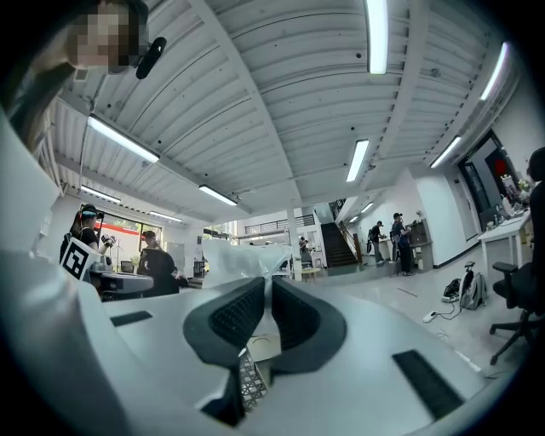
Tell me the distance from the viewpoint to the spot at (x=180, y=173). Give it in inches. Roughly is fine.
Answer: Around 84 inches.
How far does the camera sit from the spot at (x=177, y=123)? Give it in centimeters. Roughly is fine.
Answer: It's 133 centimeters away.
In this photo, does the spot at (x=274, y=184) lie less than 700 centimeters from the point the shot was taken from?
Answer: Yes
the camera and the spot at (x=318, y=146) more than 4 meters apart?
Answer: No
